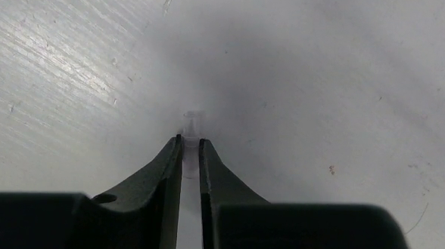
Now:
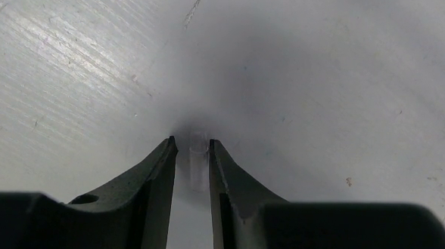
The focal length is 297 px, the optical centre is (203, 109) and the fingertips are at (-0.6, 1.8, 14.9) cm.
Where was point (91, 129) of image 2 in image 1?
[70, 115]
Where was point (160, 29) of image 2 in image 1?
[140, 12]
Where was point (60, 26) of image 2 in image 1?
[38, 7]
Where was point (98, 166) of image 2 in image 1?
[77, 155]
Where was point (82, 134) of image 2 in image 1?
[61, 121]
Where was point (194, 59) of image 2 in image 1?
[175, 43]
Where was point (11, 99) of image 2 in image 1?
out of view
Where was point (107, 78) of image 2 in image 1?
[87, 62]
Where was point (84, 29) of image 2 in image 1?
[62, 11]
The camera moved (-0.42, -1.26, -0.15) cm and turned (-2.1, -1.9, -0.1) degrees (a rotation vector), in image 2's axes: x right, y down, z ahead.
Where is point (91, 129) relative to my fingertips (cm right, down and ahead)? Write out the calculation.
Same point in image 1: (70, 115)
Lens distortion: small
Corrected for the turn = (70, 115) rotated by (2.1, 1.9, 0.1) degrees = (82, 104)
Disparity in y = 104 - 129 = -25 px
Pixels from centre = 104 - 109 = -5 px
Depth = (focal length * move down - pixels from centre * move ahead) / disparity = (297 * (-1.26) - (-5) * (-0.15)) / (-25) = (-374.22 - 0.75) / (-25) = -374.97 / (-25) = 15.0 cm
Right of the camera = (x - centre x) * depth / focal length = (91 - 203) * 15.0 / 297 = -5.7 cm
Down from the camera = (y - centre y) * depth / focal length = (129 - 109) * 15.0 / 297 = 1.0 cm
From the fingertips = (right, down, depth) - fingertips = (-5.7, 1.0, 15.0) - (-0.6, 1.8, 14.9) = (-5.1, -0.8, 0.1) cm
Between the fingers? no
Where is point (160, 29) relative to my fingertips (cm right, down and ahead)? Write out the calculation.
Same point in image 1: (140, 12)
Lens distortion: small
Corrected for the turn = (140, 12) rotated by (2.1, 1.9, 0.1) degrees = (150, 0)
Disparity in y = 0 - 29 = -29 px
Pixels from centre = 0 - 109 = -109 px
Depth = (focal length * move down - pixels from centre * move ahead) / disparity = (297 * (-1.26) - (-109) * (-0.15)) / (-29) = (-374.22 - 16.35) / (-29) = -390.57 / (-29) = 13.5 cm
Right of the camera = (x - centre x) * depth / focal length = (160 - 203) * 13.5 / 297 = -2.0 cm
Down from the camera = (y - centre y) * depth / focal length = (29 - 109) * 13.5 / 297 = -3.6 cm
From the fingertips = (right, down, depth) - fingertips = (-2.0, -3.6, 13.5) - (-0.6, 1.8, 14.9) = (-1.4, -5.4, -1.4) cm
Between the fingers? no
